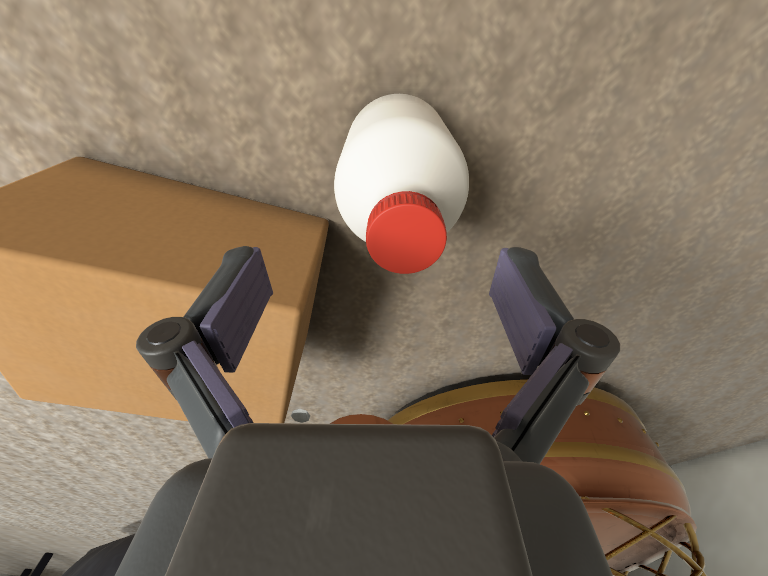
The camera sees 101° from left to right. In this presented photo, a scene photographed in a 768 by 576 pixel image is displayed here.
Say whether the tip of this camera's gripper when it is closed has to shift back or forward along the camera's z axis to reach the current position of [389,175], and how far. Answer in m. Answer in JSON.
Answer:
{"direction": "forward", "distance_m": 0.060}

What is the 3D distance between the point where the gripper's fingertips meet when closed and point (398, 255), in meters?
0.052

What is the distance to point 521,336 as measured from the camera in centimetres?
10.9

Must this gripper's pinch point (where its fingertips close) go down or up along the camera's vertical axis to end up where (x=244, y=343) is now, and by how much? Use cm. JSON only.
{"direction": "down", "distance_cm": 2.8}

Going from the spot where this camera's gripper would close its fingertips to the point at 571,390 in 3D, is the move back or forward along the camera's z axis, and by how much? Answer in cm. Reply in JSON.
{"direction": "back", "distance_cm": 5.1}

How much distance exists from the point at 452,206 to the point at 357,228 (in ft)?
0.228

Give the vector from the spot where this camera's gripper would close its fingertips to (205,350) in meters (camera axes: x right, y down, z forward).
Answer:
(-0.055, 0.027, -0.036)

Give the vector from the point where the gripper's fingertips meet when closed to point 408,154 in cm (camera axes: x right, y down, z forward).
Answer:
(1.7, -7.5, 6.1)

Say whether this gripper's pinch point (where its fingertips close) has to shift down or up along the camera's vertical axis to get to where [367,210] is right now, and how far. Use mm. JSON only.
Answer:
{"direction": "up", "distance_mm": 43}

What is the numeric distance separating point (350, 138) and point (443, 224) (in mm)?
105

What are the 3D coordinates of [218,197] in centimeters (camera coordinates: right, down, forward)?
(-17.4, -9.5, 33.5)

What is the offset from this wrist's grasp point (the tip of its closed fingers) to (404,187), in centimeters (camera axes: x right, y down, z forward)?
(1.4, -5.3, 5.5)

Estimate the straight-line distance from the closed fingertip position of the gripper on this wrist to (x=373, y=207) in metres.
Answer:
0.077

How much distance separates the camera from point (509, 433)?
0.249ft

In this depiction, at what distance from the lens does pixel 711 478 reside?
0.722 meters

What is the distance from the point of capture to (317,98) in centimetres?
29.3

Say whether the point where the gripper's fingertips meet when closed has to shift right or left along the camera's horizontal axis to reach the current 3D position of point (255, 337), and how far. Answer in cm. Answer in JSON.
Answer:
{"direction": "left", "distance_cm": 10.3}

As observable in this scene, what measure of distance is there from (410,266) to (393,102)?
0.477ft

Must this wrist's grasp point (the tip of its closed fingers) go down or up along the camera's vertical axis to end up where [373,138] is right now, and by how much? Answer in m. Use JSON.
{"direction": "up", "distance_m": 0.088}

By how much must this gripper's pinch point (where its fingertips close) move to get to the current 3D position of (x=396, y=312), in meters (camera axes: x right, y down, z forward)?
(0.020, 0.043, 0.325)
